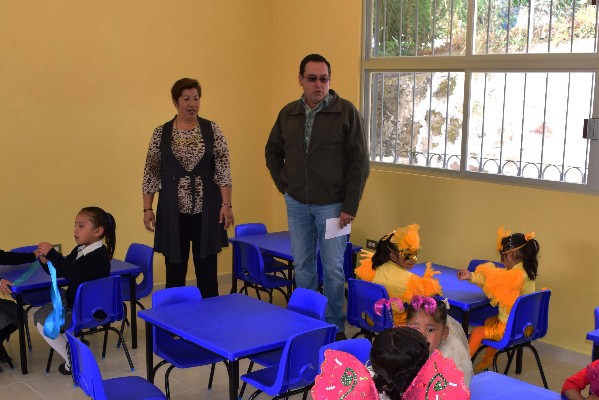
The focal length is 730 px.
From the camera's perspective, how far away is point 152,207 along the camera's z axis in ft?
18.8

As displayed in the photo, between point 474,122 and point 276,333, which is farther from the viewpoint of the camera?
point 474,122

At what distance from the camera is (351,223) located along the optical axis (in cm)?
654

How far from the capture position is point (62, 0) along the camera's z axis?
236 inches

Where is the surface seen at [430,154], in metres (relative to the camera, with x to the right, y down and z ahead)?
(1.09, -0.37, 6.08)

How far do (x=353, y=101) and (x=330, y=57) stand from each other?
51cm

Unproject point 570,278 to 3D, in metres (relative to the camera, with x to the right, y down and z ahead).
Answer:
(1.91, 0.55, 5.06)

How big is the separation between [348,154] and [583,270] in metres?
1.82

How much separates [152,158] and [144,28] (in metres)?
1.79

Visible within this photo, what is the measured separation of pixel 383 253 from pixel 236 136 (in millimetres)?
2922

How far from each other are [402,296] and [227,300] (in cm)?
107

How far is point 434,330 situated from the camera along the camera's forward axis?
2974 mm

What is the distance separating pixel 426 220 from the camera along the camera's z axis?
5987 millimetres

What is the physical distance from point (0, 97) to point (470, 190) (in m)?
3.71

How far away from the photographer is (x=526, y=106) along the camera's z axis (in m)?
5.41

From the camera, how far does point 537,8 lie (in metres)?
5.32

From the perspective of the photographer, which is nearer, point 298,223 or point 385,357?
point 385,357

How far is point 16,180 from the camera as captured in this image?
5.85 meters

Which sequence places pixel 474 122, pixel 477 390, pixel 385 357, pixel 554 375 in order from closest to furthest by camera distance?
1. pixel 385 357
2. pixel 477 390
3. pixel 554 375
4. pixel 474 122

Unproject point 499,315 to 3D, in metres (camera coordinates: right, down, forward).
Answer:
(1.21, 0.69, 4.33)

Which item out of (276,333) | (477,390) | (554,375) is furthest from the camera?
(554,375)

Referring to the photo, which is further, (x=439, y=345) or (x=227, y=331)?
(x=227, y=331)

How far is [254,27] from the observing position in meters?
7.17
